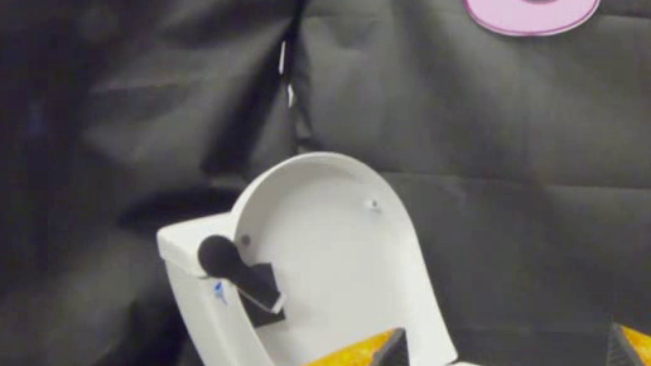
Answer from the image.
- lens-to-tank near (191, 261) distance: 43.1 cm
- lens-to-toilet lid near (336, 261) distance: 54.0 cm
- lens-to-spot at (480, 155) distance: 73.1 cm
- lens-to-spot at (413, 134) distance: 79.6 cm
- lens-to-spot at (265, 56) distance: 78.1 cm
